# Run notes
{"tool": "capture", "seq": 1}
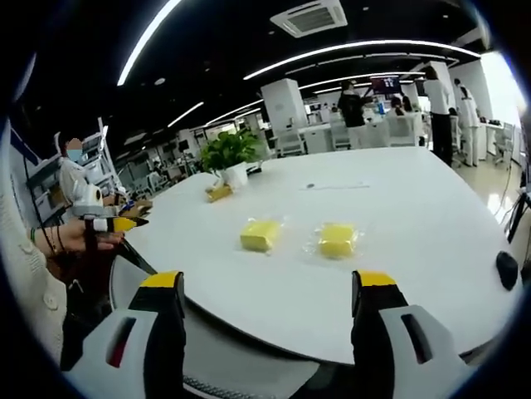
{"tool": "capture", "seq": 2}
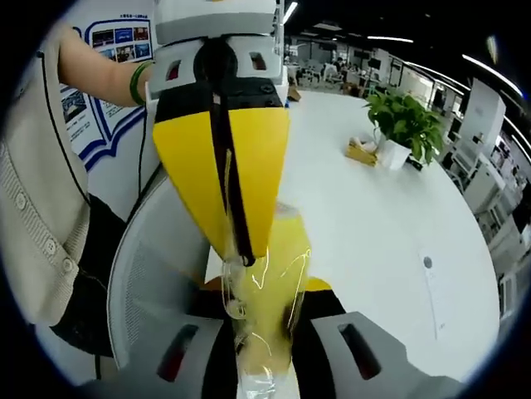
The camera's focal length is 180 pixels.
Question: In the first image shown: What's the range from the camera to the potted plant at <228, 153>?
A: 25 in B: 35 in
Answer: B: 35 in

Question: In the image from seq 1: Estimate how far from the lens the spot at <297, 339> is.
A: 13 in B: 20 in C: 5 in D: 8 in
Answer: D: 8 in

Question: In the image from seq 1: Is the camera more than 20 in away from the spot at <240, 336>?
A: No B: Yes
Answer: A: No

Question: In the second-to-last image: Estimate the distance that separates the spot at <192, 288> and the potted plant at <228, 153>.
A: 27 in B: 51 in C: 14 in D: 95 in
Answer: A: 27 in

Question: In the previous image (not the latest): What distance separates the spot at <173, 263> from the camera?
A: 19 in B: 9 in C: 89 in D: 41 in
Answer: A: 19 in

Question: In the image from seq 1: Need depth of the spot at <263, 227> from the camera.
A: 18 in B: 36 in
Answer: A: 18 in

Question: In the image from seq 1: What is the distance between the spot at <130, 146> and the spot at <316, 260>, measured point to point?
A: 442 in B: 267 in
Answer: B: 267 in

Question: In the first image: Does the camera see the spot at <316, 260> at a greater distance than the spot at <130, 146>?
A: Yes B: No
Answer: B: No

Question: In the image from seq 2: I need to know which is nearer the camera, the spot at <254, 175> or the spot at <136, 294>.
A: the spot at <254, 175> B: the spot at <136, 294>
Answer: A: the spot at <254, 175>

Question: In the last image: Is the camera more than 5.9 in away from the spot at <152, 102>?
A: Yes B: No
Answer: B: No

